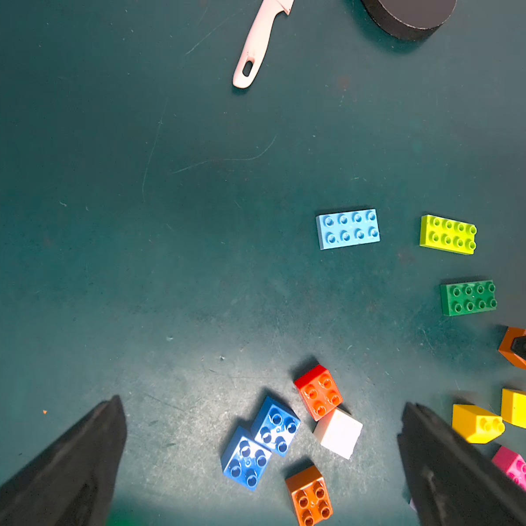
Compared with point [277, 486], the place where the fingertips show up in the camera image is higher.
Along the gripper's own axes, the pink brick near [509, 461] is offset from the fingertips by 25.9 cm to the right, 23.3 cm down and 12.2 cm forward.
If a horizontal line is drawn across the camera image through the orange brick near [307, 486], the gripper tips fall above it.
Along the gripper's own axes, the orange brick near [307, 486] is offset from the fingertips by 3.9 cm to the right, 19.9 cm down and 8.3 cm forward.
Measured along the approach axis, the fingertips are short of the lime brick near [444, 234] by 22.7 cm.
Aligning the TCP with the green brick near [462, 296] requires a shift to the right.
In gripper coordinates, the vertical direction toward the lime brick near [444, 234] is down.
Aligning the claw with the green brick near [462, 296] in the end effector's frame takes 21.3 cm to the right and 9.0 cm down.
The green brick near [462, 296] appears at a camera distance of 31.4 cm.
